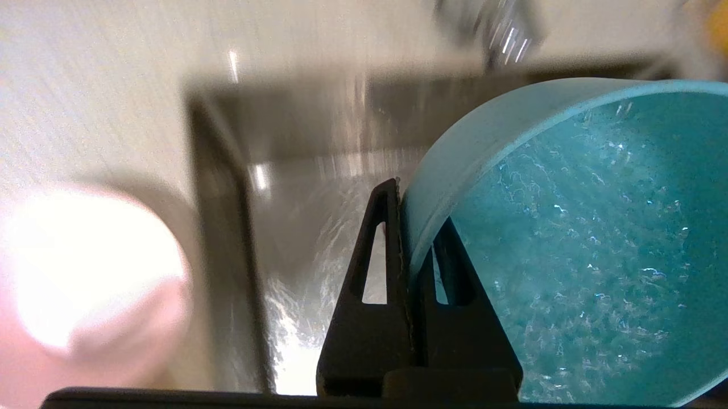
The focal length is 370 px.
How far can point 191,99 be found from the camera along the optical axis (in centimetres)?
31.8

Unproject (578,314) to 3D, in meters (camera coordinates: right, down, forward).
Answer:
(0.092, 0.046, 0.160)

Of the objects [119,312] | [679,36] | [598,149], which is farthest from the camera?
[679,36]

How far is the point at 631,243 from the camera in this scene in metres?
0.153

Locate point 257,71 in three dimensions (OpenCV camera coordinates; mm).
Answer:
(-98, -125, 340)

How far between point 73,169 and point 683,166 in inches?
14.74

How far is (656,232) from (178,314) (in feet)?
0.936

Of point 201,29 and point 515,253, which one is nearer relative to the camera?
point 515,253

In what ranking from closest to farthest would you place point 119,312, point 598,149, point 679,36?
point 598,149 → point 119,312 → point 679,36

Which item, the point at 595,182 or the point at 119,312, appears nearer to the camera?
the point at 595,182

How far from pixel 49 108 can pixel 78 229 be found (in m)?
0.113

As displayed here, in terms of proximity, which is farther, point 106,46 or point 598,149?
point 106,46

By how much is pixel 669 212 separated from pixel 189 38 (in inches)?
14.22

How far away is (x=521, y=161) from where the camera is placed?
15.0 centimetres

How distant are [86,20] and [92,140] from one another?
0.113 m

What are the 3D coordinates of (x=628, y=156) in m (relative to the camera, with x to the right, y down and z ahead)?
(0.101, -0.020, 0.141)

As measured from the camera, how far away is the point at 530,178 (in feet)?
0.508

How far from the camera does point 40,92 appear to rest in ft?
0.983

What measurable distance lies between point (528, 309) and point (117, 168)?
306 mm

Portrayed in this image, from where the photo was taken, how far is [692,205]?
0.140m

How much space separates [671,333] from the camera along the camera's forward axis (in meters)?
0.144

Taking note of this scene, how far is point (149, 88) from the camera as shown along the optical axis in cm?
31.2

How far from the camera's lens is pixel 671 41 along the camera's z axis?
442mm
